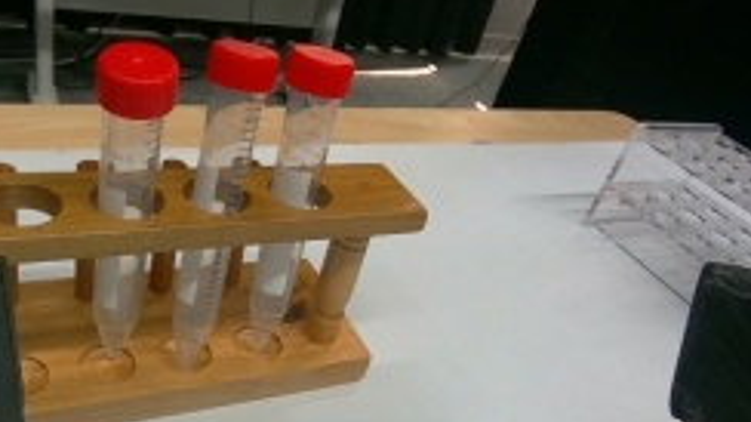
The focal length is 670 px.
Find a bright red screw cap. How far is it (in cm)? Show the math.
Position in the image: (136, 66)
Opposite edges: (96, 81), (176, 81)
Apparent size = 176 - 96 = 80 px
True size ≈ 2.0 cm
Distance from the camera = focal length · true size / apparent size = 670 · 2.0 / 80 = 16.8 cm
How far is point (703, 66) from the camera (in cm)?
122.7
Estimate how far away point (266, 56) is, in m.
0.194
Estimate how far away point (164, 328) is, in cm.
26.5
